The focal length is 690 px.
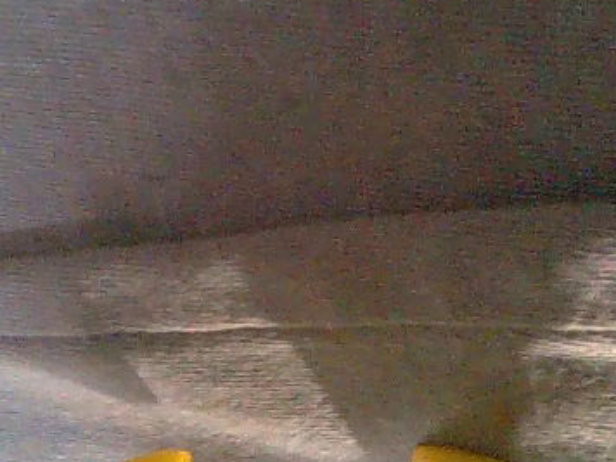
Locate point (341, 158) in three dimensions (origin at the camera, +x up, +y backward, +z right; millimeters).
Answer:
(8, -74, 4)

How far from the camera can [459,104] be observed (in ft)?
0.224

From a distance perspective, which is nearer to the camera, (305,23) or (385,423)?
(305,23)

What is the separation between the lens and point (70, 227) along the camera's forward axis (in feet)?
0.288

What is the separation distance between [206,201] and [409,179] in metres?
0.024

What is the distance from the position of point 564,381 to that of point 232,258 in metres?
0.042

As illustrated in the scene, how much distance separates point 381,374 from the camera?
3.42 inches

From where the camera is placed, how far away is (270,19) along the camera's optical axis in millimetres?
68

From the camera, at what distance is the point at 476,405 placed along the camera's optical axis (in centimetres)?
8.6

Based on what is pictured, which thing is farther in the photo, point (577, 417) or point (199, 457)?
point (199, 457)

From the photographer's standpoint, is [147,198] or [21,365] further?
[21,365]

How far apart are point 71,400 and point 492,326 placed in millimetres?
65

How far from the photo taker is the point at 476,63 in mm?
66

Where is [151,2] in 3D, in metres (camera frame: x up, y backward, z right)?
(0.024, -0.071, -0.016)

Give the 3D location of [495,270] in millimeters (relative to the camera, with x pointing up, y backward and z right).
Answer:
(-4, -75, 20)

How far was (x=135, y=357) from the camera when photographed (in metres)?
0.095

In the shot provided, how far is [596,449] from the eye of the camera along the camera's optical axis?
84 millimetres

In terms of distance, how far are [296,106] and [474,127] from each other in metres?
0.018

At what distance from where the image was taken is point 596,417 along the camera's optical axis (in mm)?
82
